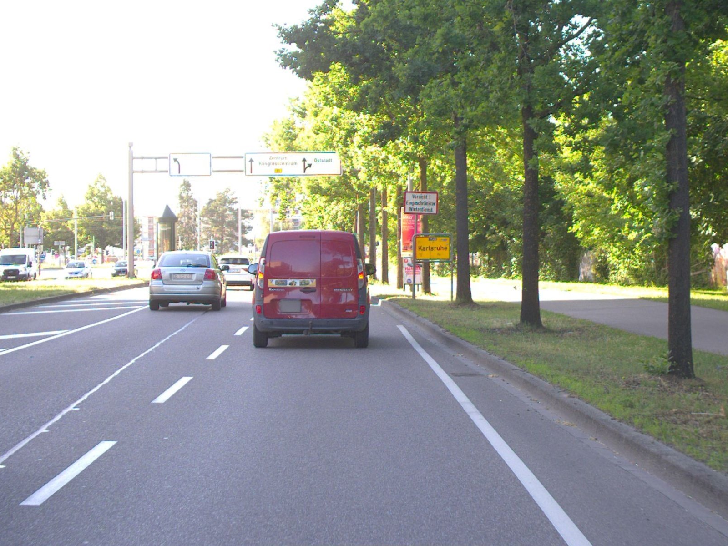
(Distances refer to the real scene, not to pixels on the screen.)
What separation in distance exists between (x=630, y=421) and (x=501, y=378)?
220 inches

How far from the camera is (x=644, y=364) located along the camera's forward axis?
17979 millimetres

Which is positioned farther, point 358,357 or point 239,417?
point 358,357

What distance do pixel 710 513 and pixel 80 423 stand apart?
6.19 metres

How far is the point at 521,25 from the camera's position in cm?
2311

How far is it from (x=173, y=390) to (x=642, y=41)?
21.9 ft

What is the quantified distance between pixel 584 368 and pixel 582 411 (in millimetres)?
3525

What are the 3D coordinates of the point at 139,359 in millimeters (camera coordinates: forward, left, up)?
(20149, 2898, -1109)

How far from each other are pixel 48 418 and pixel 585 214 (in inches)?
2648

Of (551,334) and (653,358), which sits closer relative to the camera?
(653,358)

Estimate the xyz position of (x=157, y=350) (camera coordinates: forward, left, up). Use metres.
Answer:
(22.25, 2.95, -1.10)

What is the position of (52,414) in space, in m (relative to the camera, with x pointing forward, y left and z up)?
(13.83, 2.76, -1.25)

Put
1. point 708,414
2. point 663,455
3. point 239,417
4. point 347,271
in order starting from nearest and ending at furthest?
point 663,455, point 708,414, point 239,417, point 347,271

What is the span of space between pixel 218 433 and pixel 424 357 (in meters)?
8.82

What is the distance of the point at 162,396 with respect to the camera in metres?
15.5

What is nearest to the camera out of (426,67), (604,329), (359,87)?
(604,329)

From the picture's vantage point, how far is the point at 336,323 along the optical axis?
2250 centimetres

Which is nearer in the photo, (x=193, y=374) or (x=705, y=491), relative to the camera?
(x=705, y=491)

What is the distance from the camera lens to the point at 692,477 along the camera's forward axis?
9690mm

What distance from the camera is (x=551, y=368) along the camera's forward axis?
16837 millimetres

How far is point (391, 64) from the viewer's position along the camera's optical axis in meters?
36.5

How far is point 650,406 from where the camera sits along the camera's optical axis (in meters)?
13.0

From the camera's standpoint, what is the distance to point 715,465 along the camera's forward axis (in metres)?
9.91
